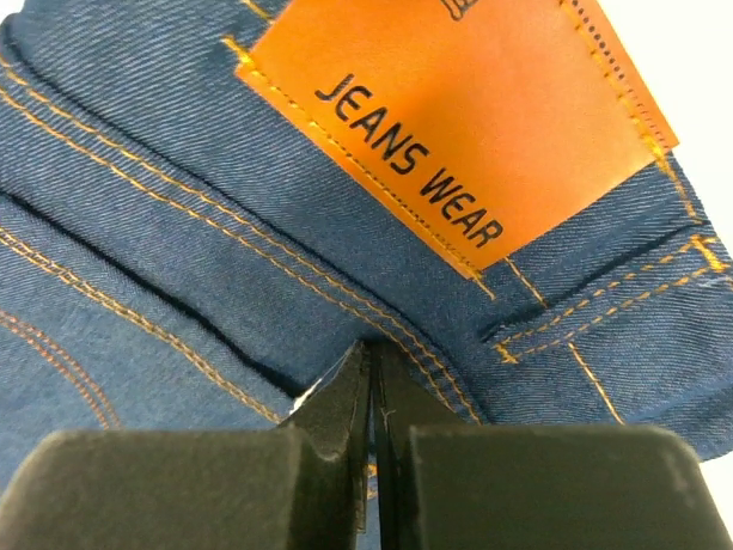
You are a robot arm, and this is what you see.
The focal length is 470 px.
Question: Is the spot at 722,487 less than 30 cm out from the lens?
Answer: Yes

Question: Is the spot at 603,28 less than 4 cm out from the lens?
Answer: No

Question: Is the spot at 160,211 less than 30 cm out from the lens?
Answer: Yes

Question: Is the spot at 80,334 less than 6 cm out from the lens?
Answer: No

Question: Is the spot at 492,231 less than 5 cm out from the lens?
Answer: No

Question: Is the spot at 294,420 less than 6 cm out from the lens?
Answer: No

